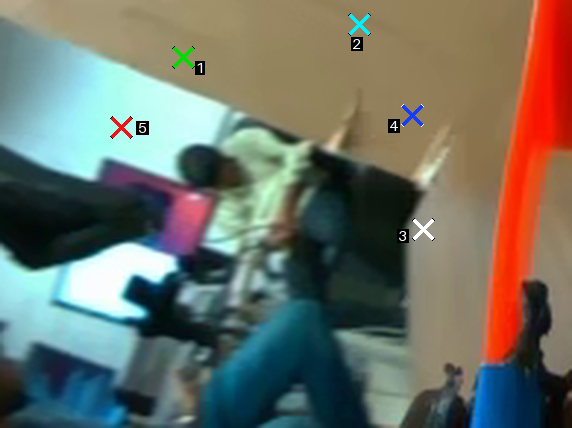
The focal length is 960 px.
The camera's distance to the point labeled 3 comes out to 99 cm.
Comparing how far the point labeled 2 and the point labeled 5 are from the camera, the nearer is the point labeled 2.
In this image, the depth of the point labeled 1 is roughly 104 cm.
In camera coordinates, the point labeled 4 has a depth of 104 cm.
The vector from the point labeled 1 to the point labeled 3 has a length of 31 cm.
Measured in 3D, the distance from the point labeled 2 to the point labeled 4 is 12 cm.
